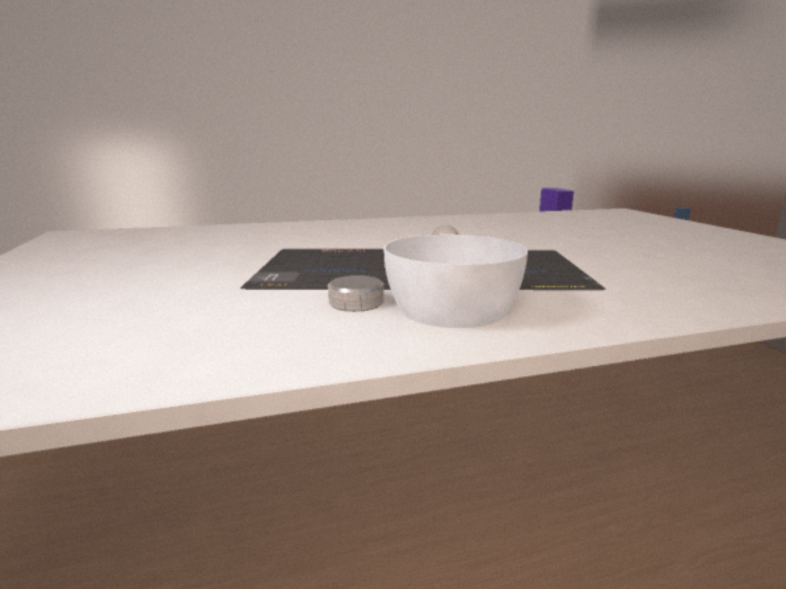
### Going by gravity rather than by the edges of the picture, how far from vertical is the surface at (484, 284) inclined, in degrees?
8

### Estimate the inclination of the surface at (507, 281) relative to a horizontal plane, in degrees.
82

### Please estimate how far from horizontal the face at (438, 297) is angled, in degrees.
76

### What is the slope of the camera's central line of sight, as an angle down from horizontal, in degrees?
17

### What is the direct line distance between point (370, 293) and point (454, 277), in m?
0.16

